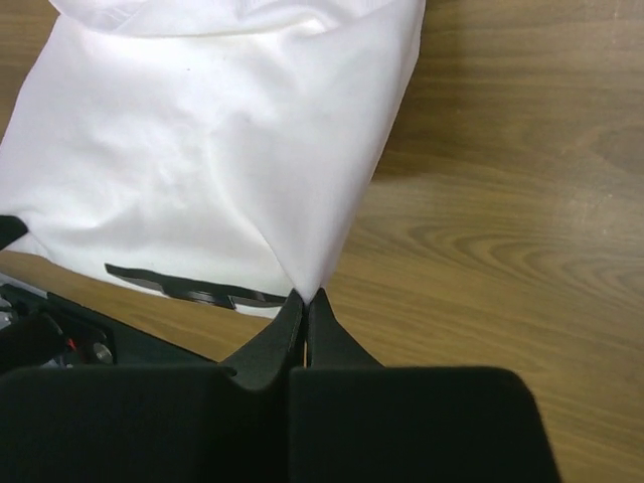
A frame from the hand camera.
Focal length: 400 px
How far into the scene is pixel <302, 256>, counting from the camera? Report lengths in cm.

15.4 centimetres

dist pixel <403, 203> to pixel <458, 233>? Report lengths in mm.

39 millimetres

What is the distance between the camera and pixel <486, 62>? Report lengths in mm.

201 millimetres

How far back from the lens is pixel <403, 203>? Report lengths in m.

0.250 metres

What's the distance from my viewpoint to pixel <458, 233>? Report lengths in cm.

24.3 centimetres

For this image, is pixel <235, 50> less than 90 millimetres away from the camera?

Nope

